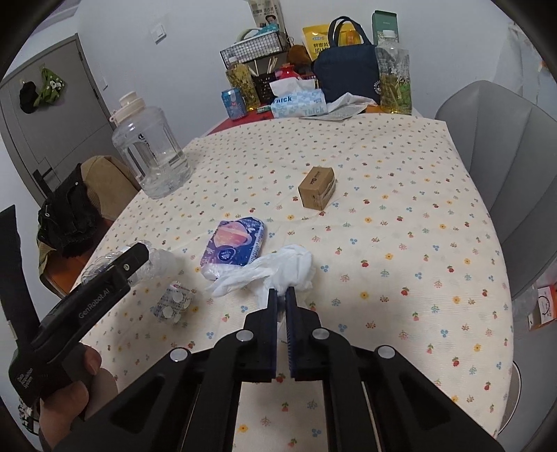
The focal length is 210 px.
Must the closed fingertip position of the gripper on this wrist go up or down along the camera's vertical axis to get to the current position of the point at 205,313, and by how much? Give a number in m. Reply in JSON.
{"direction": "down", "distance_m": 0.038}

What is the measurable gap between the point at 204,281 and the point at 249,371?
0.172 m

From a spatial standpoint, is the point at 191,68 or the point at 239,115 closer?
the point at 239,115

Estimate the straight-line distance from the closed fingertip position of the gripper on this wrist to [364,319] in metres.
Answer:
0.079

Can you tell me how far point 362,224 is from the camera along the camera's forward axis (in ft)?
0.714

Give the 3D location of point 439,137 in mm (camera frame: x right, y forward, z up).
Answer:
(330, 308, 206)

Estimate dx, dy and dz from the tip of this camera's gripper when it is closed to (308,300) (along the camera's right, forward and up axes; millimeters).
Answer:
(25, 50, -17)

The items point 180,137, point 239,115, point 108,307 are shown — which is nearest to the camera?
point 108,307

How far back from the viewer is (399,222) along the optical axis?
20.6 centimetres

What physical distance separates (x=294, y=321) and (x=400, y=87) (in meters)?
0.560

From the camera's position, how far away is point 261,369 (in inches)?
2.46

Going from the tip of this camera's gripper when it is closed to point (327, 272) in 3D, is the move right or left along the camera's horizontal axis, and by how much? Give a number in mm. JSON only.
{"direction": "right", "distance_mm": 44}

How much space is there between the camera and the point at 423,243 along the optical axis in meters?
0.181

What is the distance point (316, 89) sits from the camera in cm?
45.3

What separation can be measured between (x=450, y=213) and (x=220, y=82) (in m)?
1.101

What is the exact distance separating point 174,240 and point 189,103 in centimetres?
107.5

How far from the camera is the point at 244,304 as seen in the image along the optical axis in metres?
0.191

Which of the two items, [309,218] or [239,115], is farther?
[239,115]

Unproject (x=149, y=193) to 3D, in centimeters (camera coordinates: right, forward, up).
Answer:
(-27.1, 38.6, 9.4)

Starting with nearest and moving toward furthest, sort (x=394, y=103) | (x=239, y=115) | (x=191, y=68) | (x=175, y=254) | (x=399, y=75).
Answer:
(x=175, y=254)
(x=399, y=75)
(x=394, y=103)
(x=239, y=115)
(x=191, y=68)

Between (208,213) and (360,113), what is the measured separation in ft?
1.466

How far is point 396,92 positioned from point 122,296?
0.610 meters

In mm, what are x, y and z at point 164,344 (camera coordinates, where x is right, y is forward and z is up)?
(-117, 178, -109)

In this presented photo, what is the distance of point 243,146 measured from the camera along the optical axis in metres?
0.433

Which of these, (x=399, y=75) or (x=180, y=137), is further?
(x=180, y=137)

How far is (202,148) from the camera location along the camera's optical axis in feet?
1.705

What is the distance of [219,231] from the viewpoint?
22.9cm
